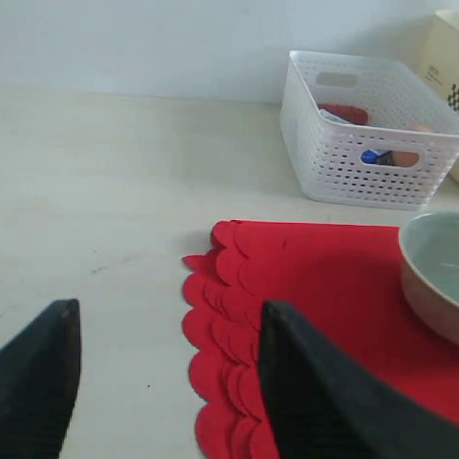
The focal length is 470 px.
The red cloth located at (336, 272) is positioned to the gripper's right.
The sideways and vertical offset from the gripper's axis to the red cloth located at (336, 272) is 0.136 m right and 0.114 m down.
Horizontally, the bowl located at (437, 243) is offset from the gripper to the right.
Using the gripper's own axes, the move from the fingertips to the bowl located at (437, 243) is 0.215 m right, 0.089 m down and 0.249 m forward.
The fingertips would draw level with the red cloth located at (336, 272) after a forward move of 0.246 m.
